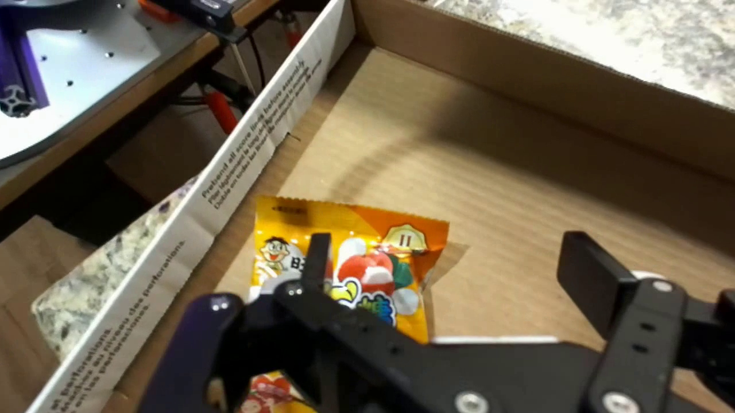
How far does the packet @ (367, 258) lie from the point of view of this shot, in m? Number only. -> 0.188
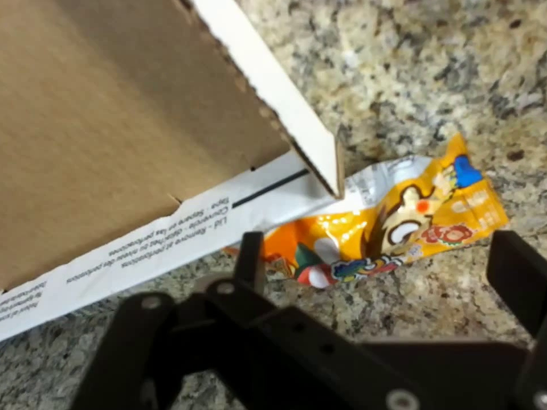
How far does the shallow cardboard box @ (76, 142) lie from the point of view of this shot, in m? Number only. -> 0.185
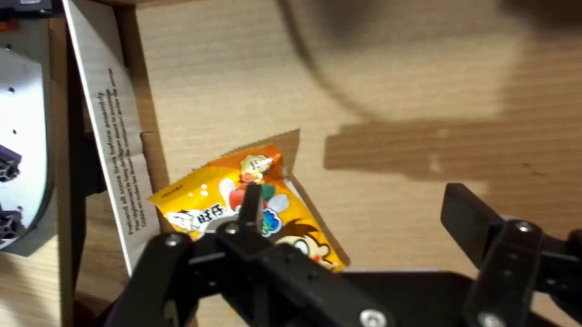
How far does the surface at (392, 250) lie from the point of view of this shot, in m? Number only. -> 0.220
